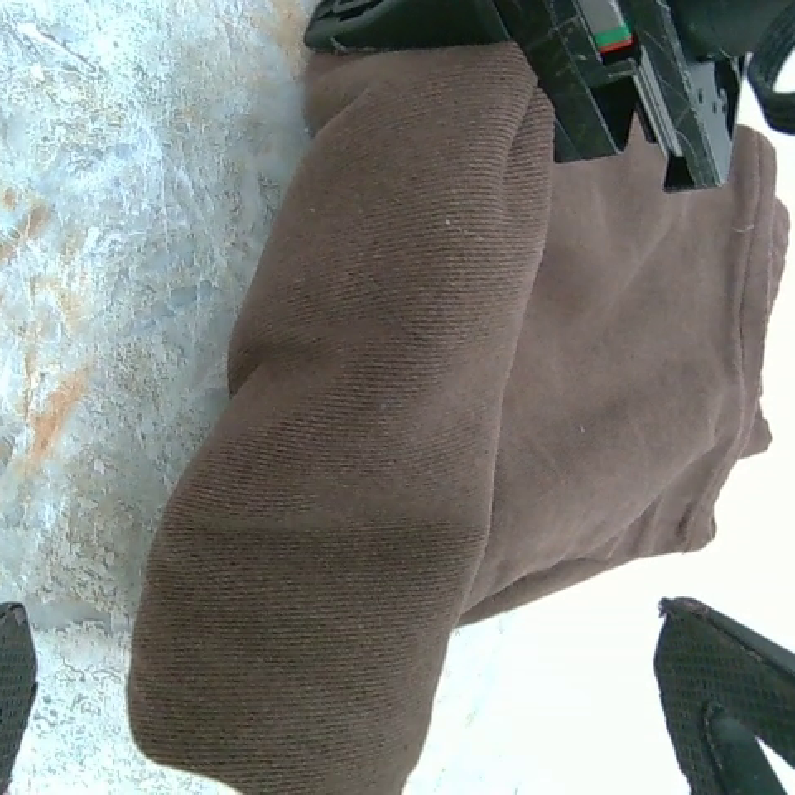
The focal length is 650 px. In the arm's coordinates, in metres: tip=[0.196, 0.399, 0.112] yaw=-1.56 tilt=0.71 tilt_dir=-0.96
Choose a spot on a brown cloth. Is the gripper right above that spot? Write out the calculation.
Brown cloth: at (497, 346)
Going straight down, the gripper lands at: (196, 549)
Error right in the image ≈ 0.059 m
Error up in the image ≈ 0.042 m
Image right, in the arm's axes = (cos(yaw), sin(yaw)) = (cos(-1.56), sin(-1.56)) = (0.011, -1.000)
Image up, in the arm's axes = (-sin(yaw), cos(yaw)) = (1.000, 0.011)
Move = error right * image right + error up * image up = 0.059 * (0.011, -1.000) + 0.042 * (1.000, 0.011) = (0.043, -0.059) m
Goal = tip + move = (0.196, 0.399) + (0.043, -0.059) = (0.239, 0.340) m
Distance to move = sqrt(0.043^2 + (-0.059)^2) = 0.073 m
Lined up (within 0.02 m)? 0.073 >= 0.02, so no
